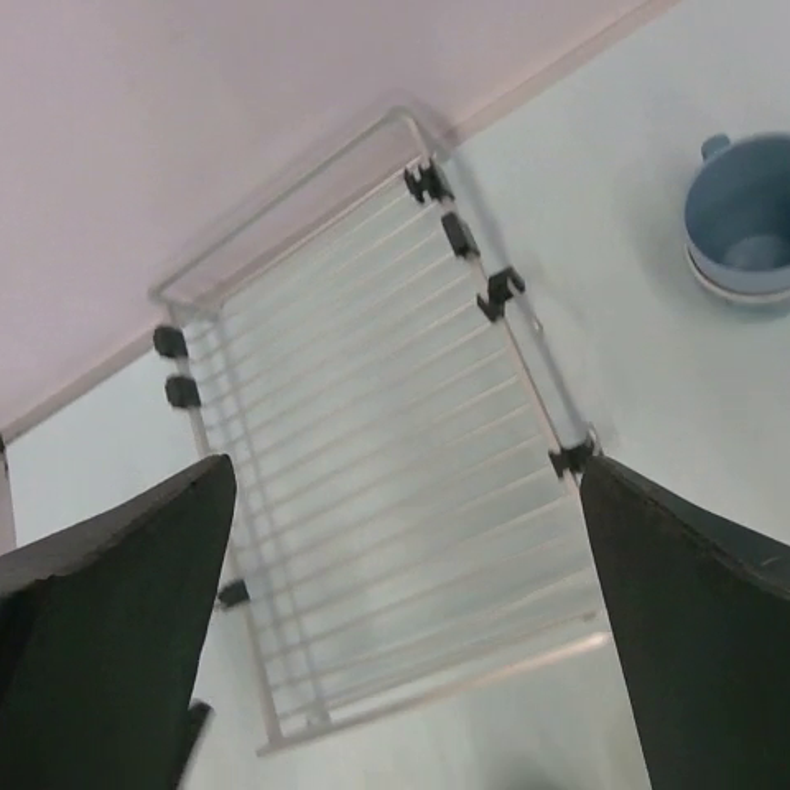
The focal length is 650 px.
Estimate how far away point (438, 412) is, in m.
0.547
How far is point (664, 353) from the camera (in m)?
0.465
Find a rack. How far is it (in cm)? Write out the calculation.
Location: (410, 560)
Opposite edges: (317, 168), (453, 692)
Span in pixels = √((453 - 317)² + (692 - 168)²) = 541 px
Physical span ≈ 46.1 cm
Depth = focal length × physical span / span in pixels = 650 × 46.1 / 541 = 55.4 cm
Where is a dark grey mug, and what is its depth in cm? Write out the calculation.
Location: (772, 196)
Opposite edges: (769, 134), (769, 297)
Span in pixels = 297 - 134 = 163 px
Physical span ≈ 8.7 cm
Depth = focal length × physical span / span in pixels = 650 × 8.7 / 163 = 34.7 cm
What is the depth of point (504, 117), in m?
0.559
